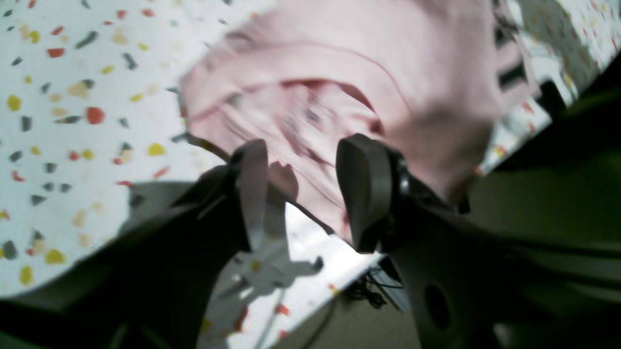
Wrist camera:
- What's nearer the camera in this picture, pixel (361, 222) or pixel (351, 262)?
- pixel (361, 222)
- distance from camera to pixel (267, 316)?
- 196 mm
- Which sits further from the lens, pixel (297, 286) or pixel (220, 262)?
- pixel (297, 286)
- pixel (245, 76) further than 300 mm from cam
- no
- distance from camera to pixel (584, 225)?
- 1242 mm
